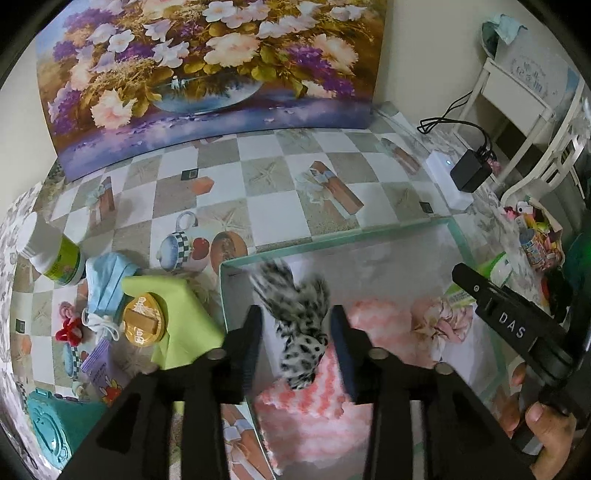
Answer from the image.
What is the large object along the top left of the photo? It is a painting of flowers in a bowl.
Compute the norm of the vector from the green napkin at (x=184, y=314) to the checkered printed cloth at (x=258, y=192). Approx. 0.166m.
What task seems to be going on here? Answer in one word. Sorting
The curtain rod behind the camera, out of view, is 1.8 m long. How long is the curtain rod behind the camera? The curtain rod is 1.8 m long.
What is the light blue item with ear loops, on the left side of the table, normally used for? Covering the nose and mouth
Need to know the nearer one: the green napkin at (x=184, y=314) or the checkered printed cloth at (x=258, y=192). The green napkin.
